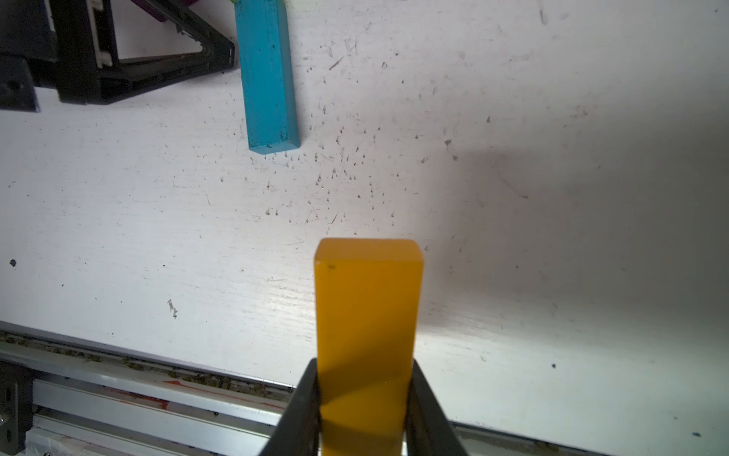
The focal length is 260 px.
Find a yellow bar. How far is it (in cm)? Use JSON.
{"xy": [368, 273], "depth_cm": 6.8}
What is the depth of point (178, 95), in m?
0.19
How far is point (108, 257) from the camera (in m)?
0.21
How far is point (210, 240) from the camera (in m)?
0.19
